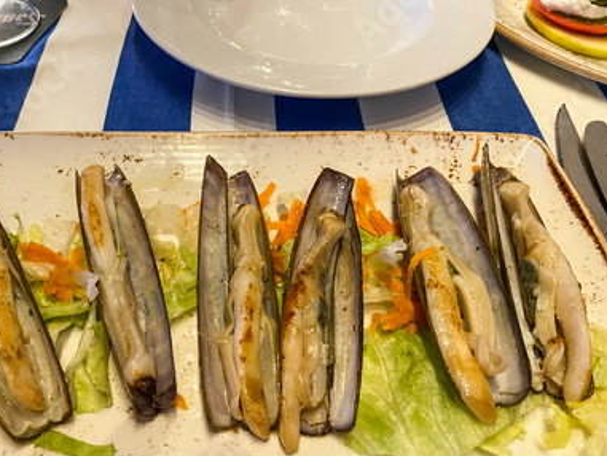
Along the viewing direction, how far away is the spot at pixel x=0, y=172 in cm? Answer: 31.0cm
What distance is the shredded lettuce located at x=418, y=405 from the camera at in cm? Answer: 24.4cm
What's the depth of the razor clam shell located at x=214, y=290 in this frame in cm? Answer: 26.6cm
